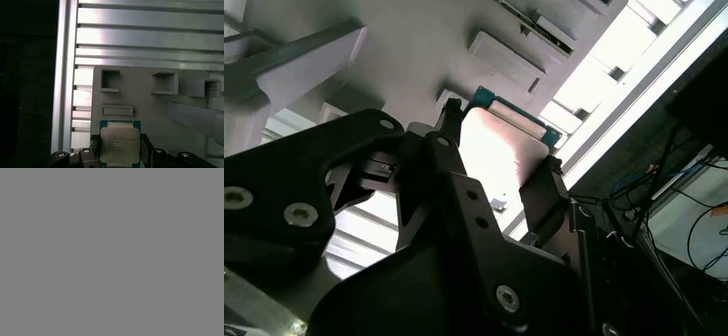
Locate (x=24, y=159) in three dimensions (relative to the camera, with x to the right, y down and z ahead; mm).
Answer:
(-692, 594, 1097)

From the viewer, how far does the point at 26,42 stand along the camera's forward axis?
3.666 feet

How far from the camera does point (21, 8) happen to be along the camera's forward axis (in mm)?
1120

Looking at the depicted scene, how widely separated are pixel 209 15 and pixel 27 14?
129.4cm

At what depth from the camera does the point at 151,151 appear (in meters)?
0.12

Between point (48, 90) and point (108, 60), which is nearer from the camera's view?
point (108, 60)

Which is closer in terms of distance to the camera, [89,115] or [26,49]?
[89,115]

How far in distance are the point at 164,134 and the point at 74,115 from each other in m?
0.17

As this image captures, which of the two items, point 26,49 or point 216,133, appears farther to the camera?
point 26,49

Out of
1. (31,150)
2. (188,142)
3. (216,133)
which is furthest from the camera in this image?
(31,150)

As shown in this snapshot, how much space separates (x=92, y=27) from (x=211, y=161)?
34.3 cm

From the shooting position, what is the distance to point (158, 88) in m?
0.26

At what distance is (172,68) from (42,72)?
108.7 centimetres

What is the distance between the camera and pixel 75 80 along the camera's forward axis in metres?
0.27

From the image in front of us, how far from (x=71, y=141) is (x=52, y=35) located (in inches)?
42.21

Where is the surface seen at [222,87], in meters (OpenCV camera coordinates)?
(0.214, 0.004, 0.264)

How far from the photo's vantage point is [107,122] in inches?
6.36

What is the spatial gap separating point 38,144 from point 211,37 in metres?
1.26

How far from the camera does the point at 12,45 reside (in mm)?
1033

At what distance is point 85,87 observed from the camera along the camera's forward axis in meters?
0.27

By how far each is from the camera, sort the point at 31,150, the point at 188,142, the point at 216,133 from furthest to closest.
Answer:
the point at 31,150 → the point at 188,142 → the point at 216,133

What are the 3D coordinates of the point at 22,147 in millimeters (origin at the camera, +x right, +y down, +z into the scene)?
(-709, 493, 1097)

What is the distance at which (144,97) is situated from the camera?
25.7 cm
